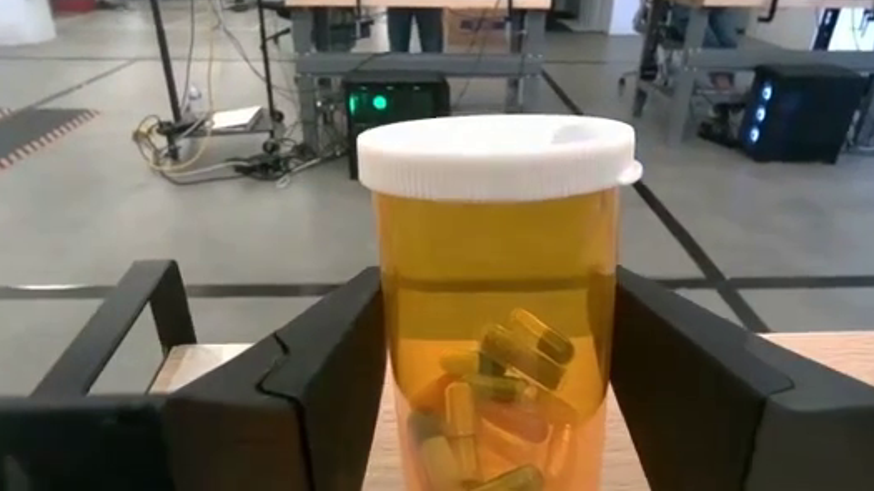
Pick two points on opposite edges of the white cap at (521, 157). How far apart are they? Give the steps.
Actual span ≈ 4.4 cm
Edges: (359, 162), (633, 154)
Span in the image = √((633 - 359)² + (162 - 154)²) = 274 px
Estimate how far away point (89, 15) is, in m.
5.370
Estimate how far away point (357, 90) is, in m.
2.510
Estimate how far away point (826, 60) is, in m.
2.868
